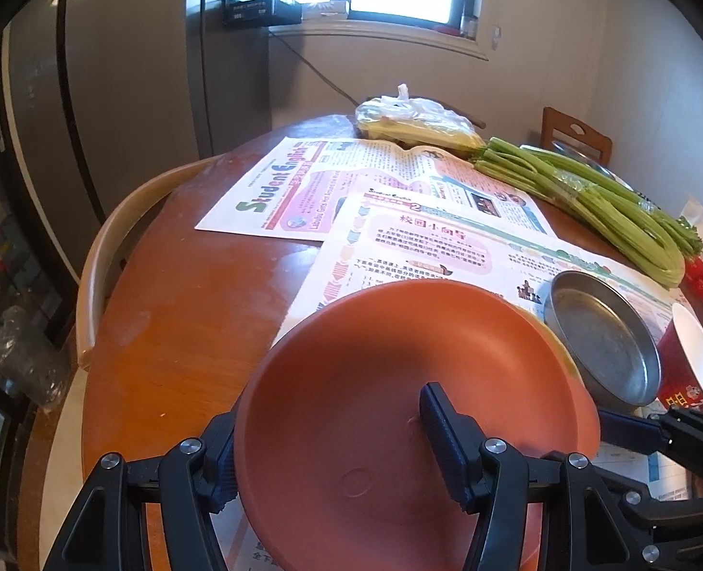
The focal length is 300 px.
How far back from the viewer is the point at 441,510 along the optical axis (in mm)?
94

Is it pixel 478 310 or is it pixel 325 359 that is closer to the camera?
pixel 325 359

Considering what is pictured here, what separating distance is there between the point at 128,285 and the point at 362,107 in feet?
1.436

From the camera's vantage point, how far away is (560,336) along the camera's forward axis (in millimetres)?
160

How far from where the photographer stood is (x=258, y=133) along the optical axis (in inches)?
40.46

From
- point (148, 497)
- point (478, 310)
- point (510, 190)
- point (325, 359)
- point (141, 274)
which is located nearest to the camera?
point (148, 497)

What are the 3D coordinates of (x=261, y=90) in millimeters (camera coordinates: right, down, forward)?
(-351, -783, 956)

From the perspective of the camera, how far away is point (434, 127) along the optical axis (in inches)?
15.72

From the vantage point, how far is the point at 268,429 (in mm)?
93

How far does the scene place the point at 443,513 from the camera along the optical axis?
9.3 cm

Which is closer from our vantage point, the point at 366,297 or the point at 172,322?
the point at 366,297

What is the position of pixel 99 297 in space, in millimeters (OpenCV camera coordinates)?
(-287, 6, 249)

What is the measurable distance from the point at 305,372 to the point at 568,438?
0.419 ft

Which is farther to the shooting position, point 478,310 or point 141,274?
point 141,274

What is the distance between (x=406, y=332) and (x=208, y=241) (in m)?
0.178

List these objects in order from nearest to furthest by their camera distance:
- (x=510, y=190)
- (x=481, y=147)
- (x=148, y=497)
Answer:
1. (x=148, y=497)
2. (x=510, y=190)
3. (x=481, y=147)

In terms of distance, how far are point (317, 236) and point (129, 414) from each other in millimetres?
187

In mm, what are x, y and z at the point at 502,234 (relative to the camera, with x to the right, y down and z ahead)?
(150, -53, 269)

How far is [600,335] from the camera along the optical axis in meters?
0.188

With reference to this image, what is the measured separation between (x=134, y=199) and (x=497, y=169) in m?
0.540

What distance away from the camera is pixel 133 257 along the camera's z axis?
212mm

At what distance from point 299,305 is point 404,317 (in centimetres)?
7.0

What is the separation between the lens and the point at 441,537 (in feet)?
0.281
